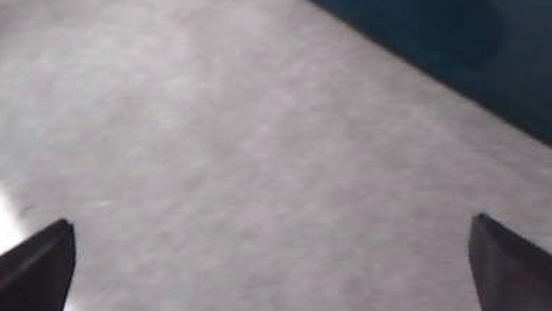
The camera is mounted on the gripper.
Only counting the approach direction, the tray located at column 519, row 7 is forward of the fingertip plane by 18.4 centimeters.
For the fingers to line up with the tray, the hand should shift 11.4 centimeters to the right.
